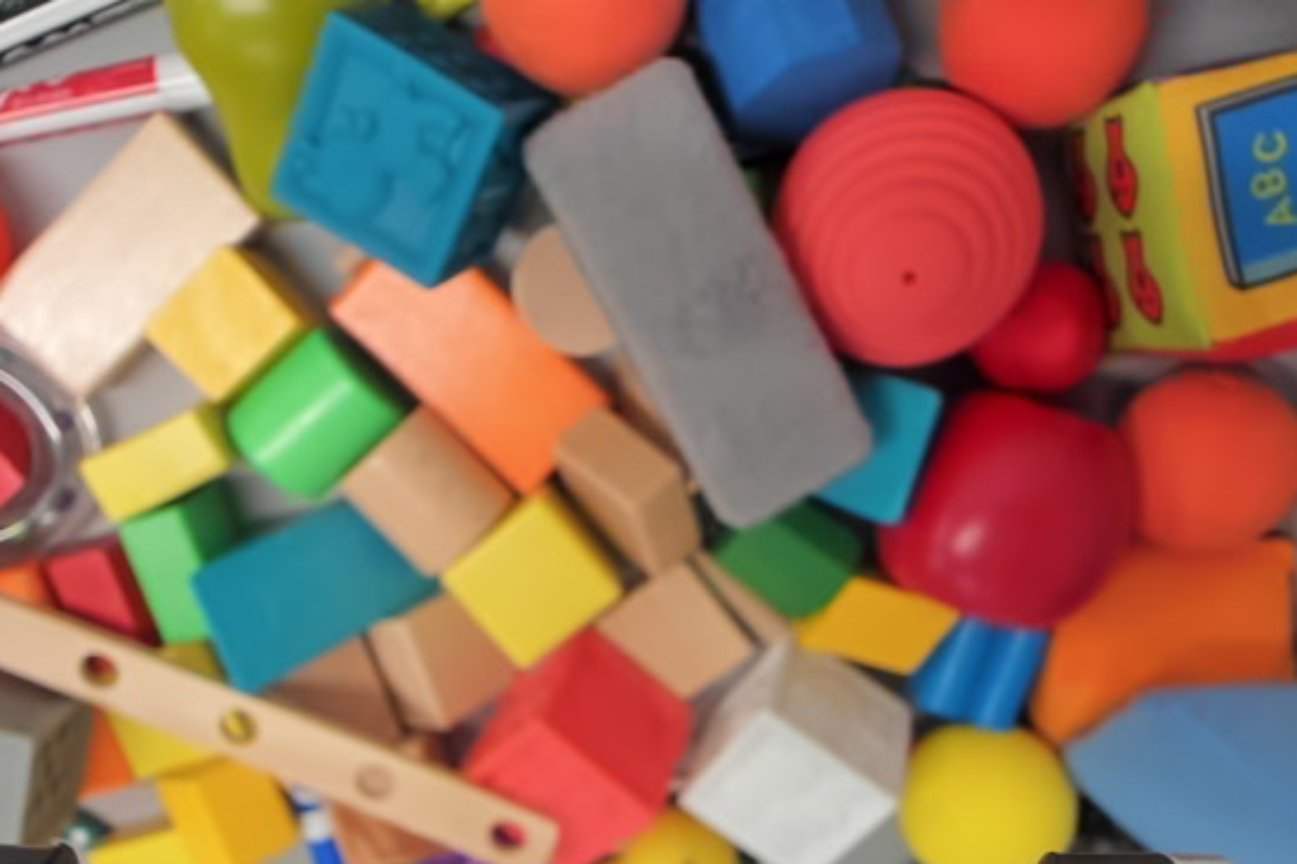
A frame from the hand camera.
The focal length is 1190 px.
(1) What is the true length of the long grey foam block at (636, 175), not its size in pixels? No need to be exact.
Solution: ~13 centimetres
(2) Can I get the width of the long grey foam block at (636, 175)? No need to be exact.
Solution: ~5 centimetres
(3) the depth at the long grey foam block at (636, 175)? No need to be exact.
Solution: ~34 centimetres
